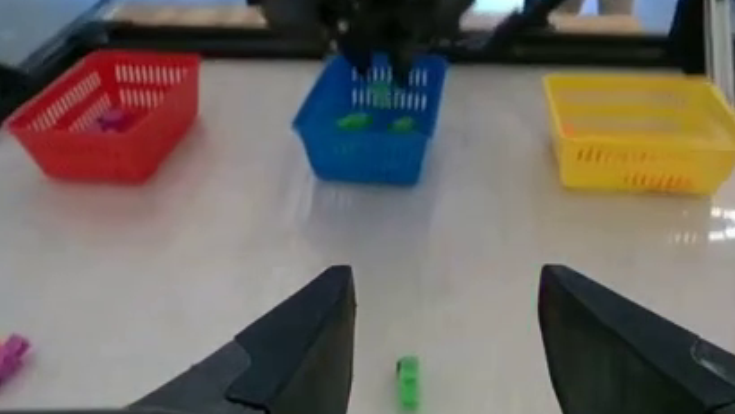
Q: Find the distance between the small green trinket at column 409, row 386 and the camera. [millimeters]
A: It's about 332 millimeters away.
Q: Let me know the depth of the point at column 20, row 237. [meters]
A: About 0.463 meters.
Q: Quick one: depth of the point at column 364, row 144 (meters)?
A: Close to 0.468 meters.
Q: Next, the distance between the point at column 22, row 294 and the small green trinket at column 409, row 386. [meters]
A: Around 0.280 meters.
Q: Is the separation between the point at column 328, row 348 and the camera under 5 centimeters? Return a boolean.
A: false
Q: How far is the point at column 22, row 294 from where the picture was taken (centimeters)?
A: Approximately 41.3 centimeters.
